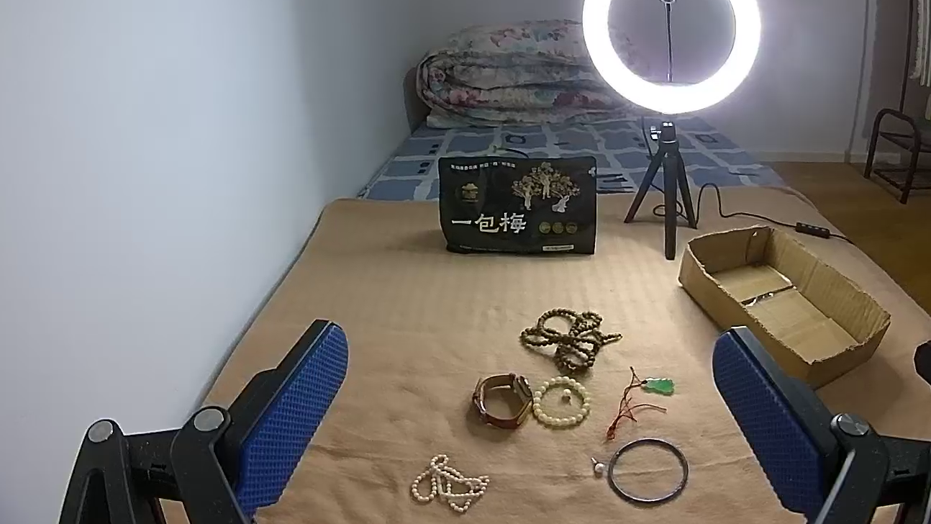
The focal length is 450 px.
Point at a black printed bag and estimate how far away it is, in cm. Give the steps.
Pixel: (497, 203)
Opposite edges: (439, 205), (596, 205)
Size in pixels = 596 - 439 = 157 px
Physical size: about 23.7 cm
Depth = focal length * physical size / size in pixels = 450 * 23.7 / 157 = 67.9 cm
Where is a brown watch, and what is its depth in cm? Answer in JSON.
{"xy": [501, 381], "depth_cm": 43.2}
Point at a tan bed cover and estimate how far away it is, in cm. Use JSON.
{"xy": [350, 270], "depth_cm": 63.7}
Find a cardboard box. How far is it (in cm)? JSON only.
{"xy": [753, 278], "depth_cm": 57.8}
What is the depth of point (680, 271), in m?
0.58
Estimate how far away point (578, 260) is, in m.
0.66
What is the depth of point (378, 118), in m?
1.12
